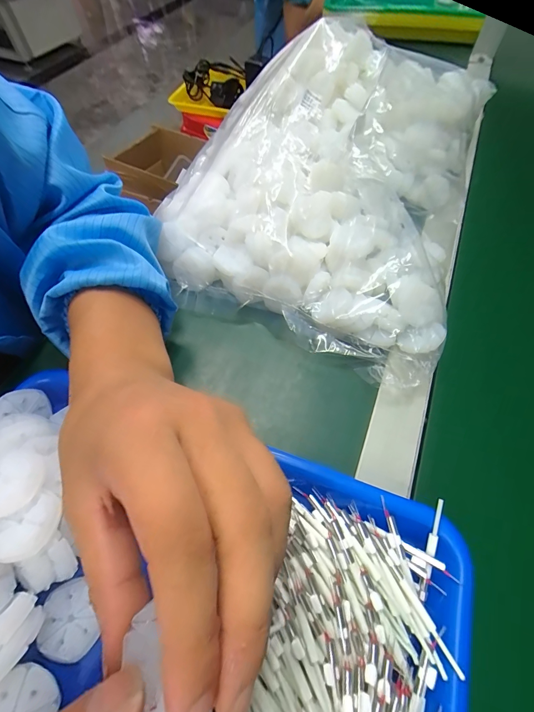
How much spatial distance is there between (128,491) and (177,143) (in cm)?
103.3

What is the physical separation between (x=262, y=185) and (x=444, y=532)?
1.001 ft

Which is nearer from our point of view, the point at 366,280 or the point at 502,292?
the point at 366,280

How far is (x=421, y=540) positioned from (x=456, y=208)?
329mm

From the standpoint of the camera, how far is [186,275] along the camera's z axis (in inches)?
12.14

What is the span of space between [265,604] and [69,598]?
0.531 feet

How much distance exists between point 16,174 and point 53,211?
35 mm

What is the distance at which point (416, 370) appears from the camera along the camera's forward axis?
0.262 m

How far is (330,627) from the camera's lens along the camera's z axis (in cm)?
17.3

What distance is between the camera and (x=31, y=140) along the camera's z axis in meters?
0.217

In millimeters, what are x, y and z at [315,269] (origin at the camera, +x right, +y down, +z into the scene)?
(44, -78, 288)

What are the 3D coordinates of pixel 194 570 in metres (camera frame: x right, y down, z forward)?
(-0.022, 0.064, 0.095)

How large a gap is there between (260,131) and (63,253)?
23.8cm

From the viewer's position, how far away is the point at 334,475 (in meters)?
0.211

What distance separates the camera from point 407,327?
0.913 ft

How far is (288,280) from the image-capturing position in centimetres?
29.1

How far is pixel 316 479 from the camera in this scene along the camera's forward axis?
0.693ft

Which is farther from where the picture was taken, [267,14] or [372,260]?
[267,14]

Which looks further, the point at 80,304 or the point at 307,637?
the point at 80,304

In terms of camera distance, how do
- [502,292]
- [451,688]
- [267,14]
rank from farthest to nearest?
[502,292] → [267,14] → [451,688]

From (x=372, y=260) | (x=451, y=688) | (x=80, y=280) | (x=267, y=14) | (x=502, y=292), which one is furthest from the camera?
(x=502, y=292)

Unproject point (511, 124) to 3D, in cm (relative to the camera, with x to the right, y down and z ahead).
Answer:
(39.3, -37.2, 51.3)

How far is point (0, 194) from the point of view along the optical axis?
214mm
